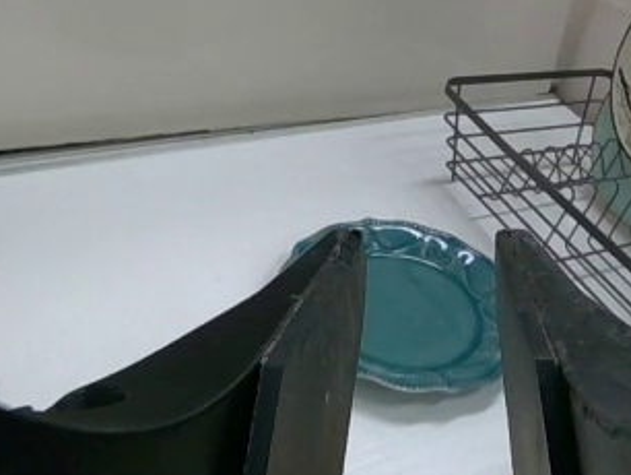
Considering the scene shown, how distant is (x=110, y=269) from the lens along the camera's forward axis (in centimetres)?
66.8

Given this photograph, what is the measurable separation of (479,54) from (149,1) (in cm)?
43.5

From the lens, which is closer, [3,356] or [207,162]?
[3,356]

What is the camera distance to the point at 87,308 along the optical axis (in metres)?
0.63

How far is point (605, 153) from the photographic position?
2.722 ft

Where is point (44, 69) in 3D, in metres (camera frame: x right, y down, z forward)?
(-0.236, -0.150, 0.749)

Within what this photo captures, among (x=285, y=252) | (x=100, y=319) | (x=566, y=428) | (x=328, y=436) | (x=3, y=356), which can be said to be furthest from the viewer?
(x=285, y=252)

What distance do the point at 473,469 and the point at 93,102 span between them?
48.3 cm

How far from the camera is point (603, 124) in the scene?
2.749ft

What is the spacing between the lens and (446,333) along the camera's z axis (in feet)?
2.15

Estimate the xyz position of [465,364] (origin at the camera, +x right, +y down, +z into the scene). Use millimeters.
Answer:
(116, 98, 625)

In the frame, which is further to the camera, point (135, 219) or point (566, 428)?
point (135, 219)

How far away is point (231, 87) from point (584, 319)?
2.578 feet

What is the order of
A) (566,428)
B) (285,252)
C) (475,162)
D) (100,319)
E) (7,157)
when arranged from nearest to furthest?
(566,428), (100,319), (285,252), (7,157), (475,162)

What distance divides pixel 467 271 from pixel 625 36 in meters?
0.31

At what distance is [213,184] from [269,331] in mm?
693

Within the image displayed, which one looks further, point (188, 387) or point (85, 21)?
point (85, 21)

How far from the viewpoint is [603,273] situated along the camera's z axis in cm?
76.2

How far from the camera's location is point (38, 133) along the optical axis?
78.7 cm

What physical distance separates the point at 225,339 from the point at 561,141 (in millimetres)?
943

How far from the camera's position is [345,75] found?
0.92m

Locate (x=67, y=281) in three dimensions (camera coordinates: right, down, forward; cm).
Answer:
(-18.3, 3.1, 65.2)

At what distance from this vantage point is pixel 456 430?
588mm
